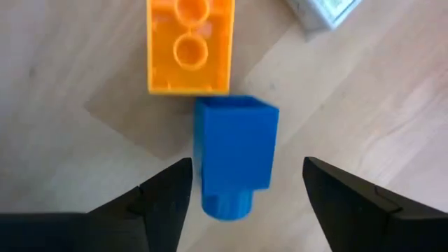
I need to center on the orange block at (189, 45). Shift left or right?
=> left
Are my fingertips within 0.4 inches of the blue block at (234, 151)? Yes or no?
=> no
